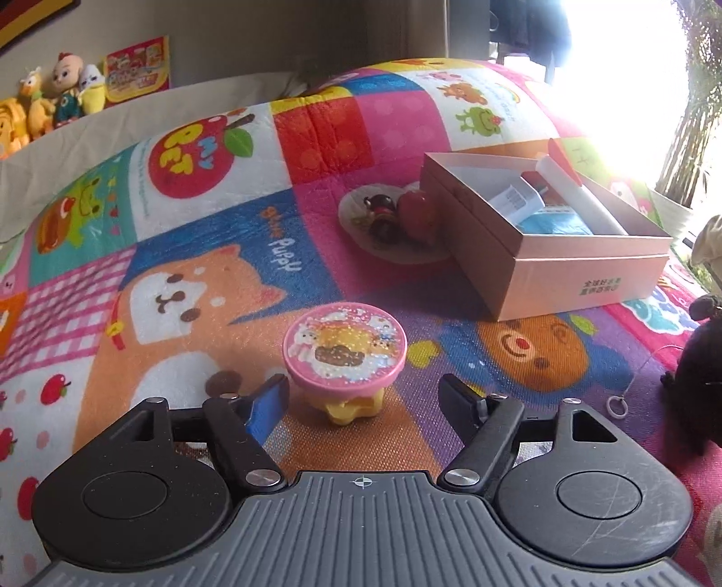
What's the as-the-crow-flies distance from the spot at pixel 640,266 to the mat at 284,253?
approx 32 cm
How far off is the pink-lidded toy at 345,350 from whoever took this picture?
15 cm from the camera.
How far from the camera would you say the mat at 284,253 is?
The mat at 284,253 sits about 30 cm away.
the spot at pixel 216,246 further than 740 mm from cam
No.
